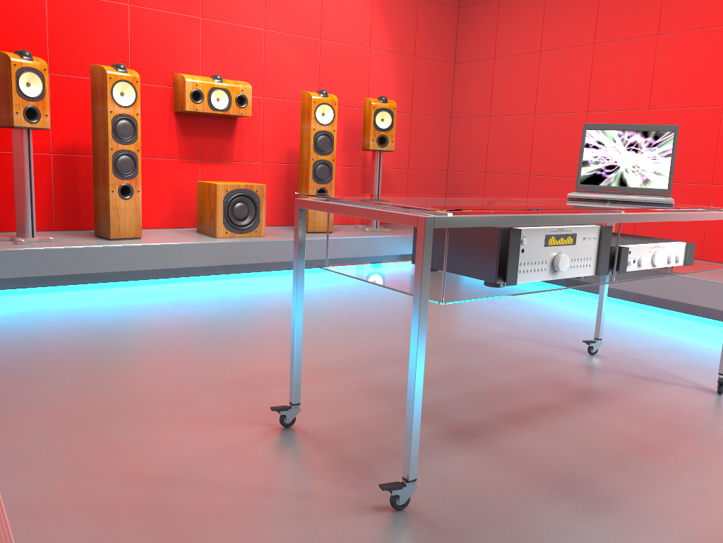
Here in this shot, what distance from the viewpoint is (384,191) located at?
18.6 ft

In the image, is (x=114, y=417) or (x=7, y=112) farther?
(x=7, y=112)

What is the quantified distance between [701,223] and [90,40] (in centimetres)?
420

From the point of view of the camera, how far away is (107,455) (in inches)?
64.2

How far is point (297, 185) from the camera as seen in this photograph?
16.9 ft

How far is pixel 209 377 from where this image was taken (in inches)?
88.3

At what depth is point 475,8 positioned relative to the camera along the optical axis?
5664 mm

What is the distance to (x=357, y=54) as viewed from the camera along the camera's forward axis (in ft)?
17.3

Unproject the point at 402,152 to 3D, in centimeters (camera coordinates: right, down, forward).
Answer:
(37, -109, 572)

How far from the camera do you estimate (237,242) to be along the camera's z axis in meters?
4.05

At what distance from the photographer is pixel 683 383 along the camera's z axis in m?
2.43

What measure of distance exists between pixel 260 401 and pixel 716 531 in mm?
1306

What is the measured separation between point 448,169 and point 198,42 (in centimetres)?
264

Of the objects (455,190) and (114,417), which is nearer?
(114,417)

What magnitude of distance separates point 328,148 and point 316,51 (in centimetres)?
96

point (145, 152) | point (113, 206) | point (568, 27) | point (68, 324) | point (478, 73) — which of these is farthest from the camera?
point (478, 73)

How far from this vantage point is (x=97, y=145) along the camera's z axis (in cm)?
381

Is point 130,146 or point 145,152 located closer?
point 130,146

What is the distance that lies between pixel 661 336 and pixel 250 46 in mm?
3467

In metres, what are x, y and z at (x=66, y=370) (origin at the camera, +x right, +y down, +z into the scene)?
(-1.06, 0.36, 2.25)

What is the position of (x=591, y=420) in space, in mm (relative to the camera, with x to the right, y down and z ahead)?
(741, 479, 2019)

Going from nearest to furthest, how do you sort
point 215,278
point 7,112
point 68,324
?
point 68,324, point 7,112, point 215,278

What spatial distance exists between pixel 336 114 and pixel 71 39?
5.93 ft
